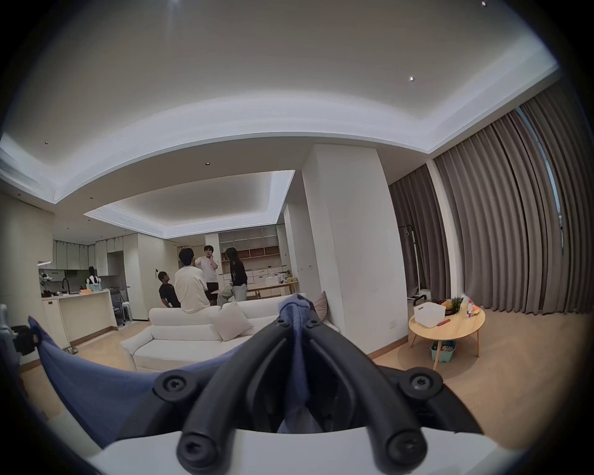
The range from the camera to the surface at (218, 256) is 5.26 m.
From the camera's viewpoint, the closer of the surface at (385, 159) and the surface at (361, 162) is the surface at (361, 162).
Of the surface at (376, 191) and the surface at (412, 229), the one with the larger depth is the surface at (412, 229).
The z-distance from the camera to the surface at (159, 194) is 2.53 m.
